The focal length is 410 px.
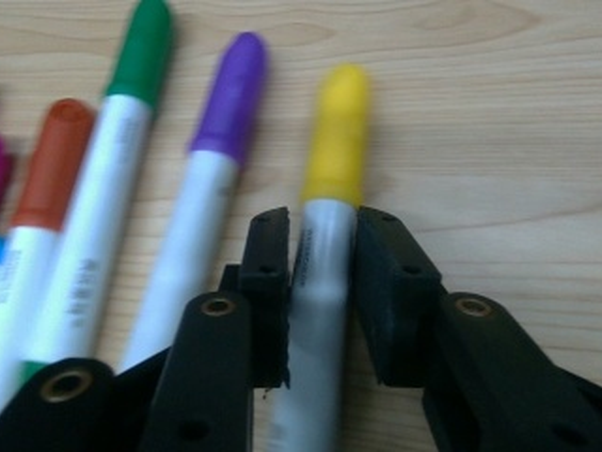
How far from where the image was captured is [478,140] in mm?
125

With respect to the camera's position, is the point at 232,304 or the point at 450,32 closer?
the point at 232,304

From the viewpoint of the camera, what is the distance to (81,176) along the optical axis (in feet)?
0.400

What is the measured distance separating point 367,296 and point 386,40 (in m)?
0.099

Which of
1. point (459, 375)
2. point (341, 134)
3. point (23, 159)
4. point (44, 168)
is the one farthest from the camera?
point (23, 159)

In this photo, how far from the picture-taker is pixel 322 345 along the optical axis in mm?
82

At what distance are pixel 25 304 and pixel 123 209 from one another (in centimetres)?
3.7

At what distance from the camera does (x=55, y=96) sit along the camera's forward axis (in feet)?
0.493

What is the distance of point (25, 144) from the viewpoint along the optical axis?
144mm

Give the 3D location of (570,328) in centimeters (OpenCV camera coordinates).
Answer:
(6.7, 2.5, 10.4)

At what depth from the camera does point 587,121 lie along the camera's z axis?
4.84 inches

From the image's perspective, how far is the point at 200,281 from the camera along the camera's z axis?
0.368 ft

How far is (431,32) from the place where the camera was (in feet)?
0.463

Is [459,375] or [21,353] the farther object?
[21,353]

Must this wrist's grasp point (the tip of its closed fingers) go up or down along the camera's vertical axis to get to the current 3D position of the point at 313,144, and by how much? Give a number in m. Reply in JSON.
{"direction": "up", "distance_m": 0.027}

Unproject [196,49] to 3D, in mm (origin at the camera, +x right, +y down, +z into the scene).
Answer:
(-39, -66, 151)

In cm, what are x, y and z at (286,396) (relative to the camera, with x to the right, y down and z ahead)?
(-0.3, 3.3, 7.9)

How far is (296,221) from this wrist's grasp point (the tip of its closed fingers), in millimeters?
10

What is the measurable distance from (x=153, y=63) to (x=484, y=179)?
0.112 m

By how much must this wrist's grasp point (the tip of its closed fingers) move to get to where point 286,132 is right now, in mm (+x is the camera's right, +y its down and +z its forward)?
(-8, -37, 20)

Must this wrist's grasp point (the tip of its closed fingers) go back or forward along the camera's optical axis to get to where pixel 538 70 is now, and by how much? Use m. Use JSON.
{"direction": "forward", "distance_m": 0.018}

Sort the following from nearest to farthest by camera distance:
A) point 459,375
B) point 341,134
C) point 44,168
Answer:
point 459,375, point 341,134, point 44,168

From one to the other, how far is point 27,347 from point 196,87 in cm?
9.7

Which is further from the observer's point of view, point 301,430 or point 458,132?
point 458,132

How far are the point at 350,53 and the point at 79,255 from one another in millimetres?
108

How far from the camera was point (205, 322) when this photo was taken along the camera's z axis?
66mm
